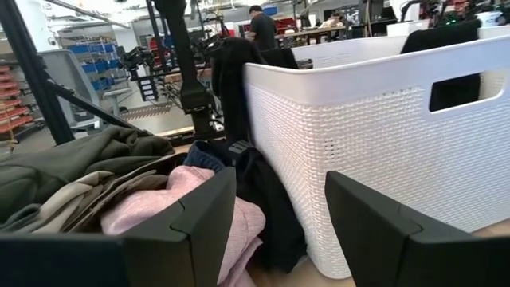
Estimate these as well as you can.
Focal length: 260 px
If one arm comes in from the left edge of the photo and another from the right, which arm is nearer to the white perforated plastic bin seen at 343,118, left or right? Right.
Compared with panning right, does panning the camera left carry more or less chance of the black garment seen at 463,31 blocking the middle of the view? Less.
